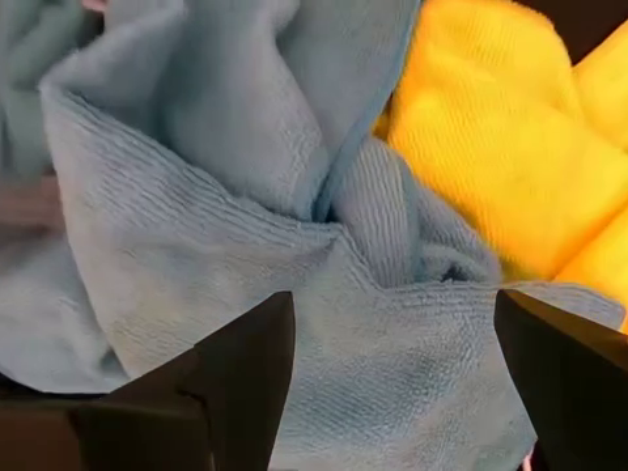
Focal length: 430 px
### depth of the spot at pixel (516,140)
6.5 inches

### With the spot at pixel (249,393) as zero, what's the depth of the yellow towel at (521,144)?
3.5 inches

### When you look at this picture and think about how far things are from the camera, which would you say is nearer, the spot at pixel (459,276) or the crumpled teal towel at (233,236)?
The crumpled teal towel at (233,236)

